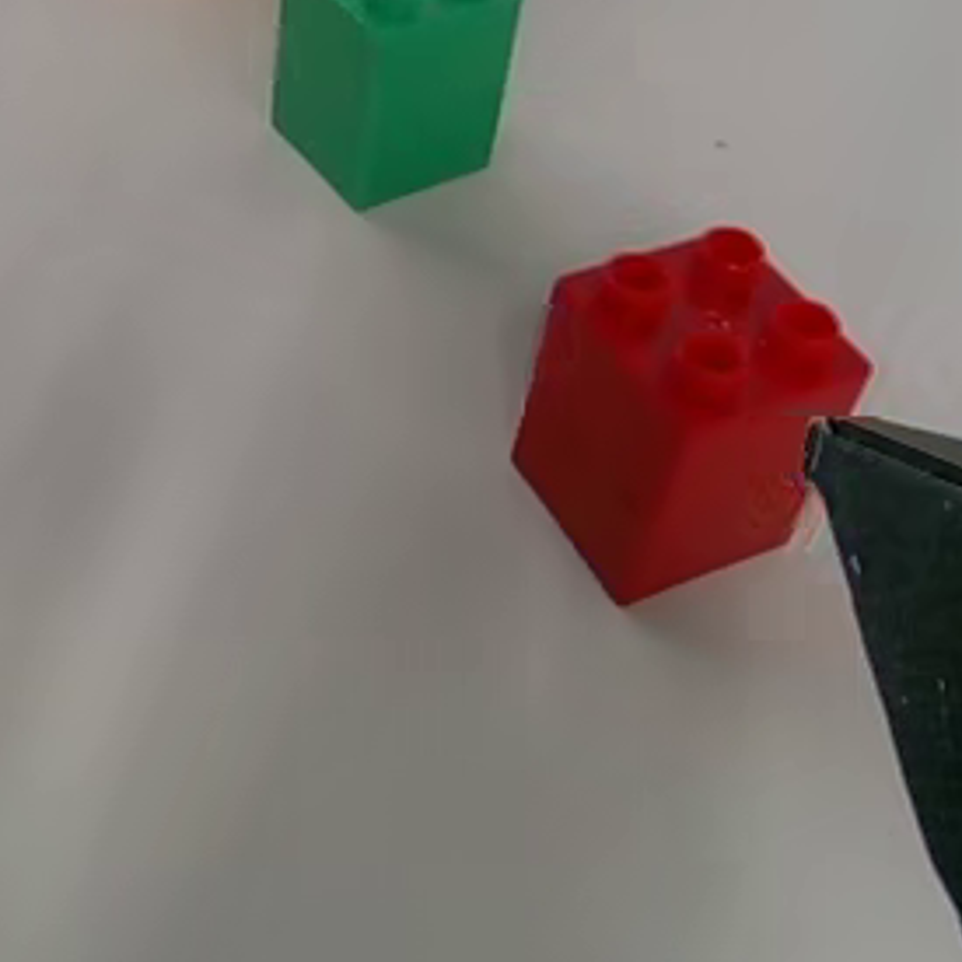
Can you tell whether the red cube at pixel (687, 369) is broader than 30mm?
Yes.
Give me the depth of the red cube at pixel (687, 369). Use millimeters.
174
